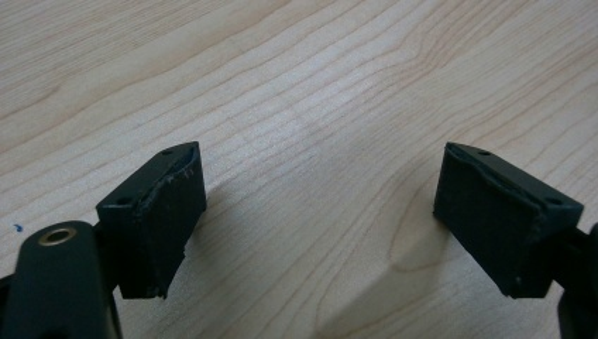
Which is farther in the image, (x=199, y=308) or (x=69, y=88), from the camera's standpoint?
(x=69, y=88)

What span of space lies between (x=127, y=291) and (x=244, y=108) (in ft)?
0.247

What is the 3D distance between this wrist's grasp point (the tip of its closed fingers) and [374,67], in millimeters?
51

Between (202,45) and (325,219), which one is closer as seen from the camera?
(325,219)

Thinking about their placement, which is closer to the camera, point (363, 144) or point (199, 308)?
point (199, 308)

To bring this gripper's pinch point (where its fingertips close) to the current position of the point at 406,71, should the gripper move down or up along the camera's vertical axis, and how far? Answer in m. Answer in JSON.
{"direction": "up", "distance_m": 0.036}

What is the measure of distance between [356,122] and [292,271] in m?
0.059

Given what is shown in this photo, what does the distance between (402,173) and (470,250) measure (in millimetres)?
36

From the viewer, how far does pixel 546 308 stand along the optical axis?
0.090 meters

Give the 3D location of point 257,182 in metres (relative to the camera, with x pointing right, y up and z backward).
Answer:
(-0.014, -0.005, -0.106)

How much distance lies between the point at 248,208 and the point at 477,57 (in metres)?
0.115

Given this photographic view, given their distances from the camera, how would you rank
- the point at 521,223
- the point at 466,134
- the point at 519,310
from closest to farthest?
1. the point at 521,223
2. the point at 519,310
3. the point at 466,134

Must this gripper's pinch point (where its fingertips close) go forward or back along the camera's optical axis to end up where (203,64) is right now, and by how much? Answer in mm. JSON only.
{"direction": "forward", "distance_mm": 20}

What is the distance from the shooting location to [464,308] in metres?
0.090

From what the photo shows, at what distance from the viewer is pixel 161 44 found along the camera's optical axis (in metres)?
0.133

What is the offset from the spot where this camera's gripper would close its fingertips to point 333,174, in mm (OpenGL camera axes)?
(7, -6, 0)

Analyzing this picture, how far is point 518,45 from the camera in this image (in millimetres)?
133

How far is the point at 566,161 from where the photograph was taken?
0.360ft

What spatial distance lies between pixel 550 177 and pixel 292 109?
0.314 ft

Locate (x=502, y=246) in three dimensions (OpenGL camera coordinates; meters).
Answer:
(0.045, -0.017, -0.067)

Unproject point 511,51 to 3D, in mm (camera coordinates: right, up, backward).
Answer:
(92, 51, -132)

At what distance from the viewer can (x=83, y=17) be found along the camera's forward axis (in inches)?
5.49

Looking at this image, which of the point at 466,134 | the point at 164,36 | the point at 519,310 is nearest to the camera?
the point at 519,310

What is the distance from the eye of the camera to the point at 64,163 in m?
0.109

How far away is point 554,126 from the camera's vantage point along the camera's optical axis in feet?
0.380

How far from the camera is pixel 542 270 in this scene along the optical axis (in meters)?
0.062
